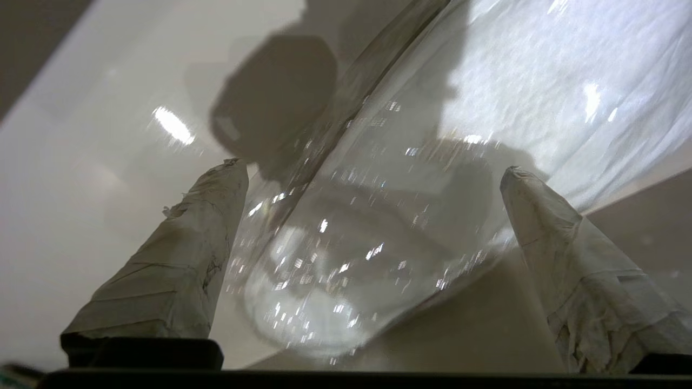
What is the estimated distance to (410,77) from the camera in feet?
0.454

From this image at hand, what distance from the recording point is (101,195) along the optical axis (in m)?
0.176

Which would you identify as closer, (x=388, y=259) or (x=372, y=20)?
(x=372, y=20)

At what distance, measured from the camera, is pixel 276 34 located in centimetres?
13.1

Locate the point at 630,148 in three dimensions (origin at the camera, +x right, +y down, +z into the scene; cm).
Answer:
(12.7, -2.1, 15.4)

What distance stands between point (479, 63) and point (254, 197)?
121mm

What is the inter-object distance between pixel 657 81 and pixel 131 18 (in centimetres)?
20.4

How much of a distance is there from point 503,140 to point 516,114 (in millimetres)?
12

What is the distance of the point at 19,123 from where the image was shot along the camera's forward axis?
0.496 ft

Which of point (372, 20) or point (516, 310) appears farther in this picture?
point (516, 310)

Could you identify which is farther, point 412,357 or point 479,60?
point 412,357

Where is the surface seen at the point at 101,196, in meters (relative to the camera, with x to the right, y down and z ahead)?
(-0.126, 0.001, 0.177)

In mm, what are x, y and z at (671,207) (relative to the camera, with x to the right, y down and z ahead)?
(157, 6, 166)

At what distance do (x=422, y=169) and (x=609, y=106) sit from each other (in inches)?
3.22

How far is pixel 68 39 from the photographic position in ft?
0.428

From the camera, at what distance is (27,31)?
128 mm

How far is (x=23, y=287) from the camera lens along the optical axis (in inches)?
8.73

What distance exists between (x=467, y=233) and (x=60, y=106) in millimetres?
196

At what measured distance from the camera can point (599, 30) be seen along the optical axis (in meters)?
0.130

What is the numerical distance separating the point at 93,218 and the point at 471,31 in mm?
206

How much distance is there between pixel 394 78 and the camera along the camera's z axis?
0.140 meters
